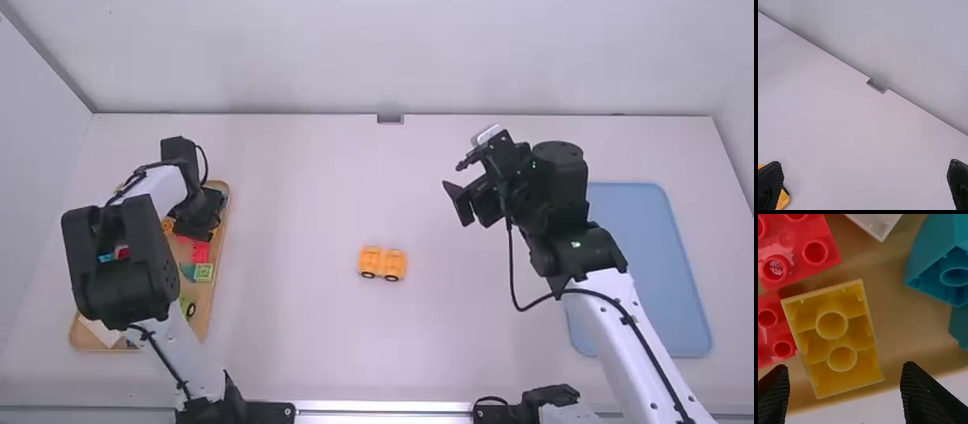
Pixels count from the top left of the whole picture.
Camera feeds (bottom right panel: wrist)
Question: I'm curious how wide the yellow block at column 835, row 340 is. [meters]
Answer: 0.032 m or so.

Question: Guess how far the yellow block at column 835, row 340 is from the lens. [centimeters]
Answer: It's 9.7 cm away.

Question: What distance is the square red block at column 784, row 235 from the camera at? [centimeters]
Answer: Depth: 8.2 cm.

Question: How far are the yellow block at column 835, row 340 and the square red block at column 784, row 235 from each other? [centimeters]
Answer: Close to 4.8 cm.

